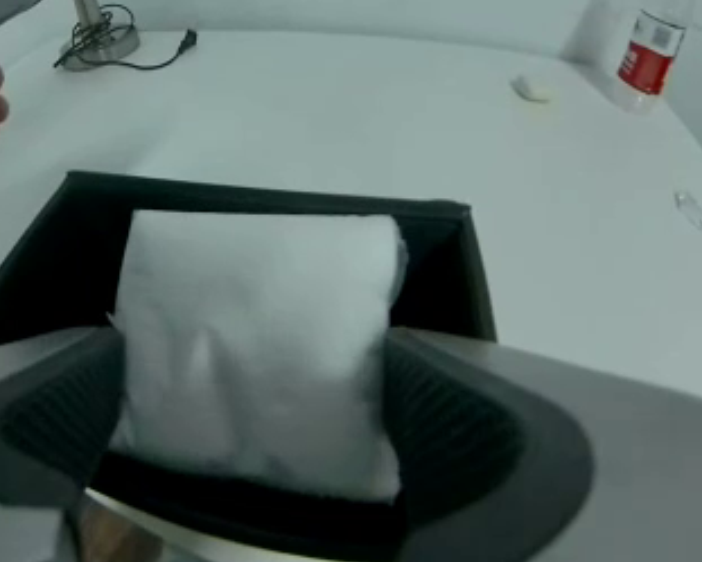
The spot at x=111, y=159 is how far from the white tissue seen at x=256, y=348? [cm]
roughly 31.3 centimeters
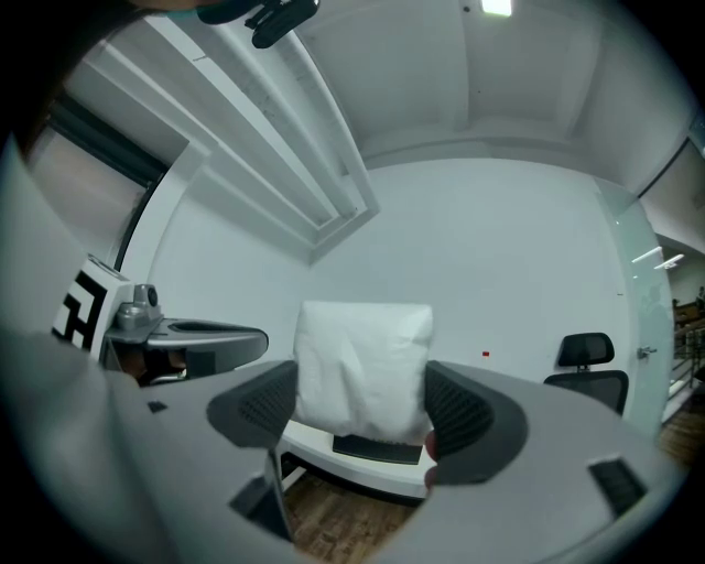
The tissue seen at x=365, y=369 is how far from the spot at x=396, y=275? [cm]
roughly 94.6 centimeters
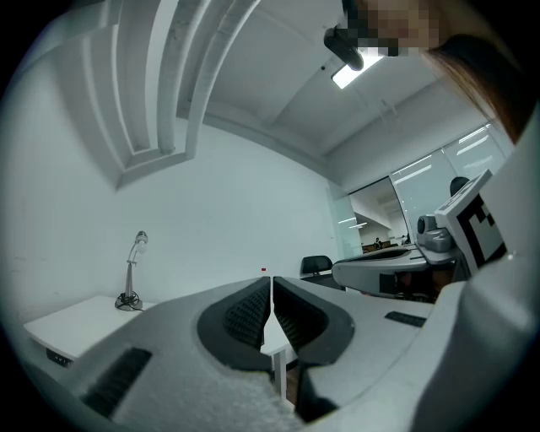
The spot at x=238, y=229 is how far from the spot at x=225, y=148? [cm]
roughly 88.8 centimeters
